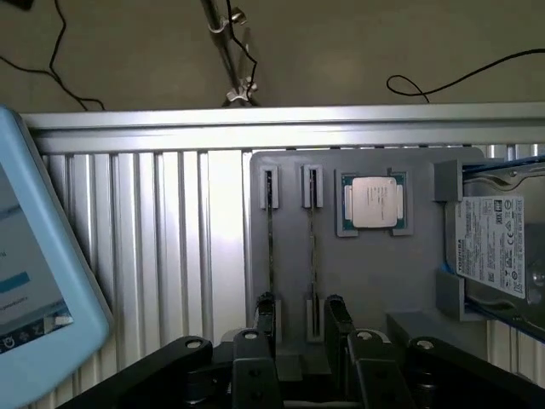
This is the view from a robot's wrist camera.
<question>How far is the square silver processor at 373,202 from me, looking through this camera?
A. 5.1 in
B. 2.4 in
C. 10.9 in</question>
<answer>C</answer>
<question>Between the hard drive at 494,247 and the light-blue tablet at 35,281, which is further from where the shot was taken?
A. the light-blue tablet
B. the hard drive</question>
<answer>A</answer>
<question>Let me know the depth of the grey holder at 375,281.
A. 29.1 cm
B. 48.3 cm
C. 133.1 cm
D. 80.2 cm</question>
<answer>A</answer>
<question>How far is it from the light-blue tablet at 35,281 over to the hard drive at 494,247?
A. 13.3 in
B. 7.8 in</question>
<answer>A</answer>
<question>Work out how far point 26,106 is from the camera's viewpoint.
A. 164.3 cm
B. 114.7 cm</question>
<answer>B</answer>
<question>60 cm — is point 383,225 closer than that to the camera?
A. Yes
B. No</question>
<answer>A</answer>
